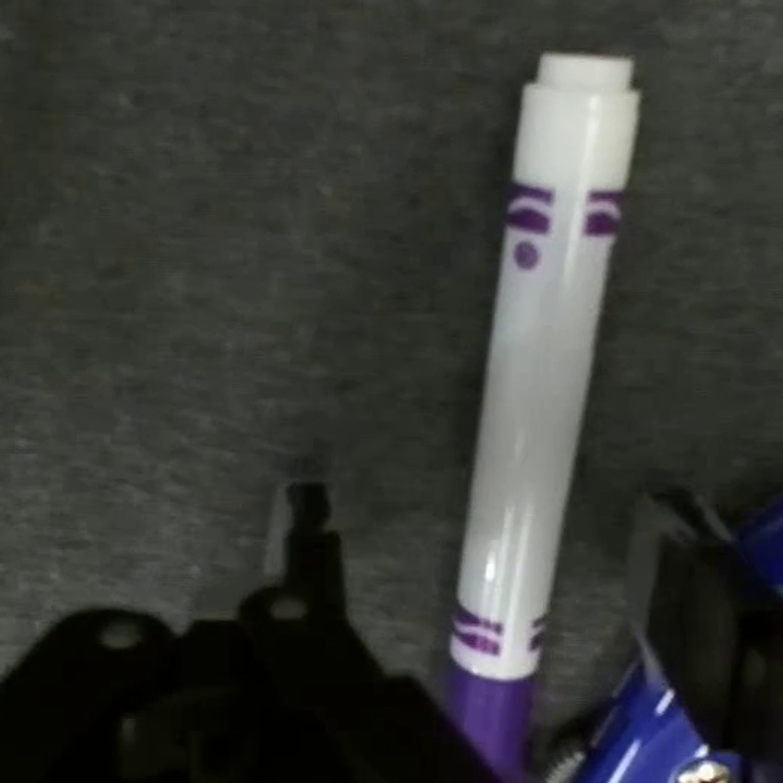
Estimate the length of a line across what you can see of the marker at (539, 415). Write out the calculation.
True size ≈ 1.4 cm
Endpoints: (482, 407), (580, 421)
Apparent size = √((580 − 482)² + (421 − 407)²) = 99 px
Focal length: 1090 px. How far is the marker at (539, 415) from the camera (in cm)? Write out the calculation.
Distance = focal length × true size / apparent size = 1090 × 1.4 / 99 = 15.4 cm
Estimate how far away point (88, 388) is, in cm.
17.5
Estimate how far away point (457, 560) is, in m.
0.184
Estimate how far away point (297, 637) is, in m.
0.118
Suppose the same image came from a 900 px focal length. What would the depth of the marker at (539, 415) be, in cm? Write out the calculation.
Distance = focal length × true size / apparent size = 900 × 1.4 / 99 = 12.7 cm
